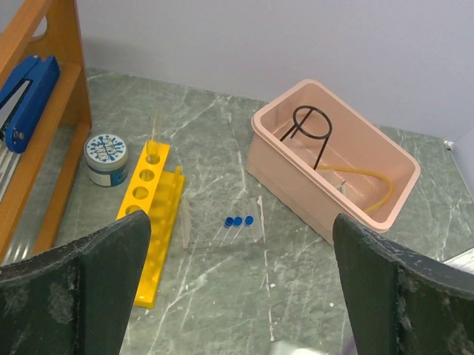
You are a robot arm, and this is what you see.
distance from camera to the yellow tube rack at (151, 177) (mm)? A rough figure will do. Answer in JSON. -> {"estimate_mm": 493}
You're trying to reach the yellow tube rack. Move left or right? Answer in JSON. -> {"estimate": "left"}
